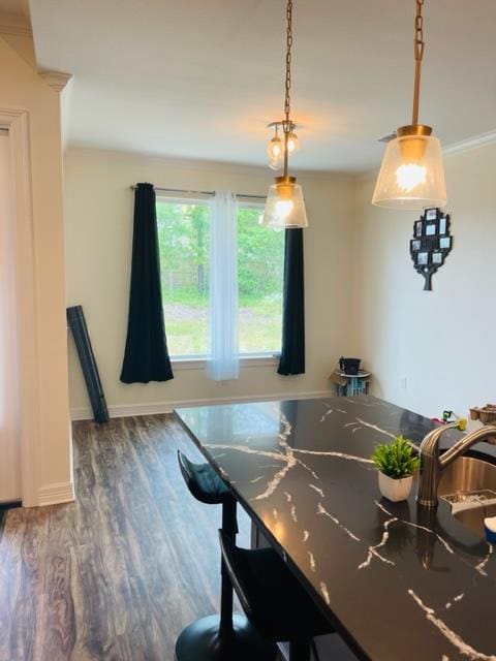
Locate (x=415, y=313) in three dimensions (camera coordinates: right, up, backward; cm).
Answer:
(163, 17, -478)

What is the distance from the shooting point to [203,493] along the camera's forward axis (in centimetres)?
176

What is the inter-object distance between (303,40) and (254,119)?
1251mm

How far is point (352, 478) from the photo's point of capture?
1462mm

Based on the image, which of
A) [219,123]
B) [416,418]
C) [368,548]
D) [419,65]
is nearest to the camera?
[368,548]

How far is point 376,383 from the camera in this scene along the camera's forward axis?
5457 millimetres

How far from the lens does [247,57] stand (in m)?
2.57

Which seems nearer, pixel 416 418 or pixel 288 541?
pixel 288 541

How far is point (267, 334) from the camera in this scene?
559 cm

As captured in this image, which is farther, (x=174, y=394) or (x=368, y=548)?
(x=174, y=394)

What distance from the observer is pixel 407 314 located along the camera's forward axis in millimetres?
4902

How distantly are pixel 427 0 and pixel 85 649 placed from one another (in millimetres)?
2911

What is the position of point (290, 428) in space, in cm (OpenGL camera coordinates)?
(17, -39, -194)

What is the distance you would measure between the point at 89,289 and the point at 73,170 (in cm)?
113

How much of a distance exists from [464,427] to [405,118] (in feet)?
9.16

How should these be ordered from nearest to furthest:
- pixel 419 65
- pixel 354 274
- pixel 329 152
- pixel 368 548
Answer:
pixel 368 548 → pixel 419 65 → pixel 329 152 → pixel 354 274

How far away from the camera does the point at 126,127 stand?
3.89 meters

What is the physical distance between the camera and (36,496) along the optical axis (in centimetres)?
301

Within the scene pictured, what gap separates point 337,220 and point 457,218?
1723 millimetres

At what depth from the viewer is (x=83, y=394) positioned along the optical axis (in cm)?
485

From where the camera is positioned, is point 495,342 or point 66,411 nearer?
point 66,411

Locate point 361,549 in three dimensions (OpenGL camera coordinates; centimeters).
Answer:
(25, -48, -108)

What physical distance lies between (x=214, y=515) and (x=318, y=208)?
12.5 feet
